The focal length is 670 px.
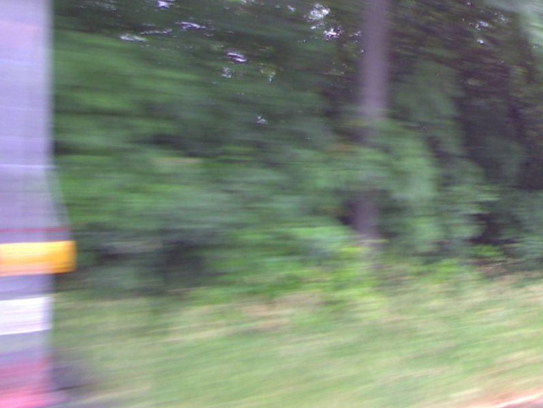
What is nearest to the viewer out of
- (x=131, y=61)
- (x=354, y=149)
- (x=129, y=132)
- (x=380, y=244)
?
(x=131, y=61)

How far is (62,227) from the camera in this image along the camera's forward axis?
503 centimetres

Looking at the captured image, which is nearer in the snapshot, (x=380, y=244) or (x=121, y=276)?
(x=121, y=276)

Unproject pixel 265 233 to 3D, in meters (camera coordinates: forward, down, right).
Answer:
(5.04, 0.21, -0.03)

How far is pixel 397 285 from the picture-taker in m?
6.47

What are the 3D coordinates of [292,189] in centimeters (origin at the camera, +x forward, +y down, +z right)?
(563, -11, 18)

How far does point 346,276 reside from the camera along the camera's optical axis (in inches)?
223

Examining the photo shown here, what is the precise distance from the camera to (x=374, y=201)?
6.29m

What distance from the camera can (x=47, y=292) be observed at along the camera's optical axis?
4.85 meters

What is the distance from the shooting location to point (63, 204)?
4713 mm

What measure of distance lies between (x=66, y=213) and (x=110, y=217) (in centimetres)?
27

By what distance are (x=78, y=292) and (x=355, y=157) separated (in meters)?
2.39

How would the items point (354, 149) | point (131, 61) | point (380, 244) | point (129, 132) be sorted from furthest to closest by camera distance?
1. point (380, 244)
2. point (354, 149)
3. point (129, 132)
4. point (131, 61)

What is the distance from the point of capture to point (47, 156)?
5.16 m

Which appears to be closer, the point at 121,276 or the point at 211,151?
the point at 121,276

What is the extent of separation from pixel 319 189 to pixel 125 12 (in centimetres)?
210

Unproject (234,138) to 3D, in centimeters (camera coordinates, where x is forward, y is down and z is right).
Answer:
(565, -51, -29)

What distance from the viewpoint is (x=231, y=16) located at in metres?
5.80

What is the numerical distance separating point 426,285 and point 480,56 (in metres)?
3.14

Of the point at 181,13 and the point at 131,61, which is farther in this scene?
the point at 181,13

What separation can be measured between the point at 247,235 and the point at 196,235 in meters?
0.46

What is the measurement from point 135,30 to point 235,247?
6.57 feet

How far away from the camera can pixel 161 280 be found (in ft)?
16.9
